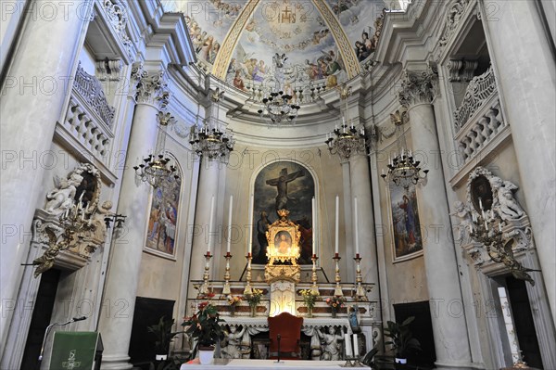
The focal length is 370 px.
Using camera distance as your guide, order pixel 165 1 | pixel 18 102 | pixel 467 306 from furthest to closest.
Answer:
pixel 165 1
pixel 467 306
pixel 18 102

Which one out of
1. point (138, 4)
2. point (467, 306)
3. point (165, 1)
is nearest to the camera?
point (467, 306)

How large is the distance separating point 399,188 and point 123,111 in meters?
7.33

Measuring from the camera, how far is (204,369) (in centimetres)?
402

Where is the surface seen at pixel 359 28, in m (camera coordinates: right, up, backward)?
(2.76, 5.33, -12.75)

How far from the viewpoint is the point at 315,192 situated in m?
12.8

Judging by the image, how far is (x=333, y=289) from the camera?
28.7ft

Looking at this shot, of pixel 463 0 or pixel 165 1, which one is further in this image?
pixel 165 1

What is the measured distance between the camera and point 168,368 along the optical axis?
7.28 meters

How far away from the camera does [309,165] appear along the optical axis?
43.2ft

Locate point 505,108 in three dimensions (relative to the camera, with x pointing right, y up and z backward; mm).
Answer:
(3525, 1178, -5801)

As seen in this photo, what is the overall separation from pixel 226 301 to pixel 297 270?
2.58m

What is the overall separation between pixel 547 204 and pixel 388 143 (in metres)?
6.91

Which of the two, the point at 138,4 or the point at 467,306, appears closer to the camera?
the point at 467,306

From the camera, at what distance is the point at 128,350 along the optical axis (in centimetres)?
777

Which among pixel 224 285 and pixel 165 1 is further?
pixel 165 1

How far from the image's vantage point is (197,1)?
40.4 ft

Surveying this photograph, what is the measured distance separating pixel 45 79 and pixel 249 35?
375 inches

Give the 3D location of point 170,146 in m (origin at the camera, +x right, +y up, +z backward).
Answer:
(-3.07, 1.08, -10.66)

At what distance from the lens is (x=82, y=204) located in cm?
670

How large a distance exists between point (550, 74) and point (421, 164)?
3939mm

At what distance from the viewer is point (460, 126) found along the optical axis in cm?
767

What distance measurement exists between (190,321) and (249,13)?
1117 cm
